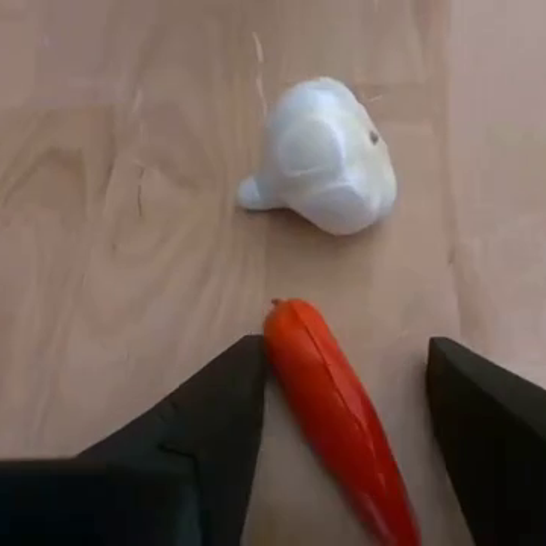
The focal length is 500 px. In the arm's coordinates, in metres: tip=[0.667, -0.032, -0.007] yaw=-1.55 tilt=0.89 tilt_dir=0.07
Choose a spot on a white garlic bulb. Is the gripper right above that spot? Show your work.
White garlic bulb: pixel (325, 175)
Where the gripper would land: (350, 359)
Offset right in the image ≈ -0.005 m
Offset up in the image ≈ 0.022 m
Image right, in the arm's axes = (cos(yaw), sin(yaw)) = (cos(-1.55), sin(-1.55)) = (0.021, -1.000)
Image up, in the arm's axes = (-sin(yaw), cos(yaw)) = (1.000, 0.021)
Move = offset right · image right + offset up · image up = -0.005 · (0.021, -1.000) + 0.022 · (1.000, 0.021) = (0.022, 0.005) m
Goal = tip + move = (0.667, -0.032) + (0.022, 0.005) = (0.689, -0.027) m
Length of the move = √(0.022² + 0.005²) = 0.023 m
Lined up (within 0.02 m)? 0.023 ≥ 0.02, so no
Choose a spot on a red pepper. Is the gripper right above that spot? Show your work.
Red pepper: pixel (328, 401)
Where the gripper would land: (350, 359)
Offset right in the image ≈ -0.005 m
Offset up in the image ≈ -0.017 m
Image right, in the arm's axes = (cos(yaw), sin(yaw)) = (cos(-1.55), sin(-1.55)) = (0.021, -1.000)
Image up, in the arm's axes = (-sin(yaw), cos(yaw)) = (1.000, 0.021)
Move = offset right · image right + offset up · image up = -0.005 · (0.021, -1.000) + (-0.017) · (1.000, 0.021) = (-0.017, 0.005) m
Goal = tip + move = (0.667, -0.032) + (-0.017, 0.005) = (0.650, -0.027) m
Length of the move = √((-0.017)² + 0.005²) = 0.018 m
Lined up (within 0.02 m)? 0.018 < 0.02, so yes
